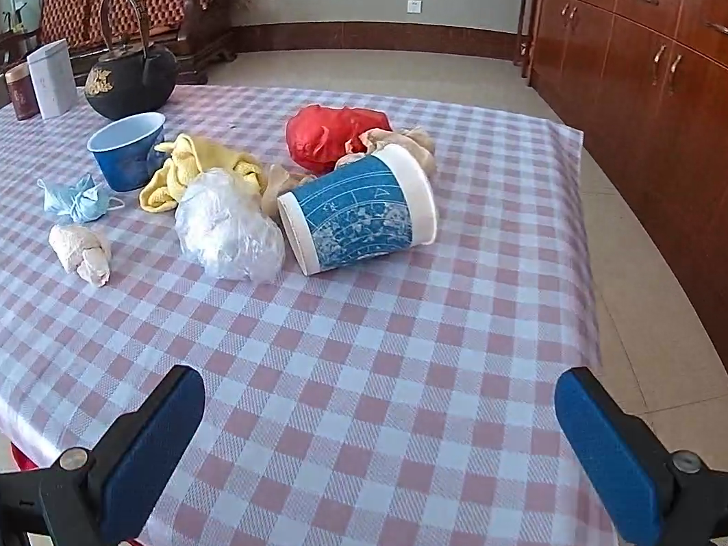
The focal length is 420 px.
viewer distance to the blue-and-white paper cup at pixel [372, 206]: 9.6 inches
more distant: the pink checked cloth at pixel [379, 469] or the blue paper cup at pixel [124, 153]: the blue paper cup
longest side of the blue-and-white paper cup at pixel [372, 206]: 3.6 inches
